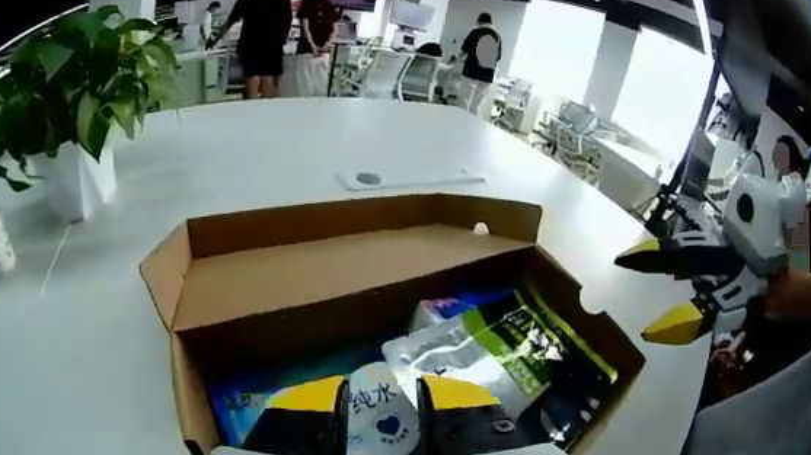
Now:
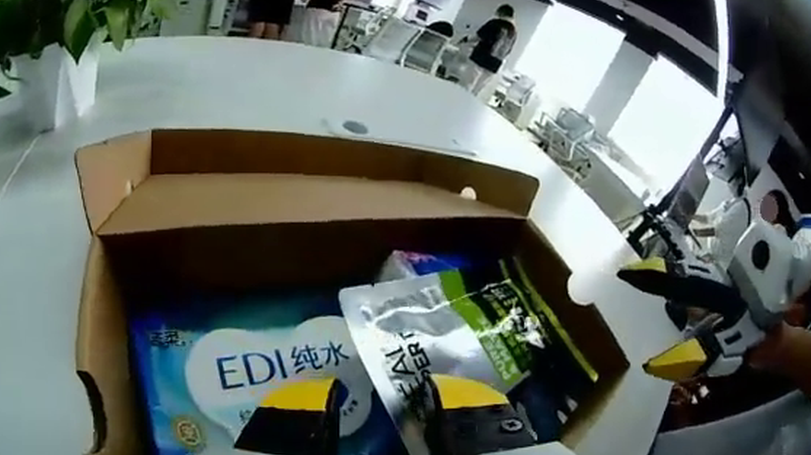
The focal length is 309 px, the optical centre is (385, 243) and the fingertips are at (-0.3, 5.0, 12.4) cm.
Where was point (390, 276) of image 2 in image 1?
[421, 324]
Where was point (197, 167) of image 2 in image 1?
[232, 247]
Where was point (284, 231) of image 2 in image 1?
[327, 304]
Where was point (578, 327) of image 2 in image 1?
[594, 334]
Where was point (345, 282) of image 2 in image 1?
[385, 336]
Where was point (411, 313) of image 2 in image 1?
[442, 353]
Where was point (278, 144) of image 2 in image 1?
[303, 215]
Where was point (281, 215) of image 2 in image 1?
[321, 290]
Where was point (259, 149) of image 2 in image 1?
[287, 222]
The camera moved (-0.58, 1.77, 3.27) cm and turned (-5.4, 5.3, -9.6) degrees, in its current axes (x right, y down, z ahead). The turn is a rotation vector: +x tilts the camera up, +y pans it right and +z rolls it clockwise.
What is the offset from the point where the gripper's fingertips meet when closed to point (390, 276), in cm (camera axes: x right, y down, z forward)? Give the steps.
Same point in image 1: (421, 324)
Lens distortion: too large to triangulate
Estimated depth ~ 18.1 cm
Right of the camera = (x - centre x) * depth / focal length = (390 - 385) * 18.1 / 309 = 0.3 cm
Down from the camera = (y - centre y) * depth / focal length = (276 - 243) * 18.1 / 309 = 1.9 cm
Offset = (right, down, depth) - fingertips = (0.3, 1.9, 18.1) - (-0.3, 5.0, 12.4) = (0.6, -3.1, 5.7) cm
Is that point where the fingertips would close? no
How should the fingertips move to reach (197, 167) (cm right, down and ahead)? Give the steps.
Same point in image 1: (232, 247)
Lens distortion: too large to triangulate
Estimated depth ~ 22.8 cm
Right of the camera ~ -16.5 cm
Down from the camera ~ -6.6 cm
Offset = (right, down, depth) - fingertips = (-16.5, -6.6, 22.8) - (-0.3, 5.0, 12.4) = (-16.2, -11.6, 10.4) cm
Is that point where the fingertips would close? no
